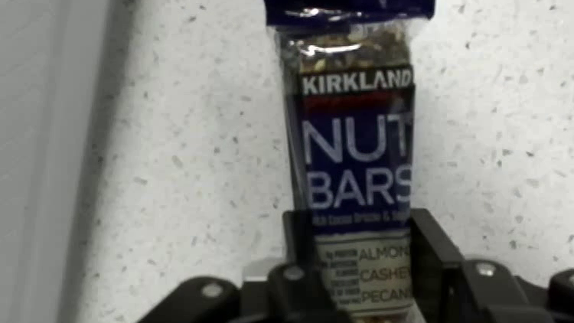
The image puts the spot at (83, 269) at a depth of 7.3 inches.
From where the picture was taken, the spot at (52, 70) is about 6.9 inches away.
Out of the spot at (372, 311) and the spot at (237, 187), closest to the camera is the spot at (372, 311).
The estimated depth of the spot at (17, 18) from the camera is 6.8 inches.
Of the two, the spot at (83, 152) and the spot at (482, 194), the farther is the spot at (482, 194).
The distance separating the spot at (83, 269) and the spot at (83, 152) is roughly 1.8 inches.
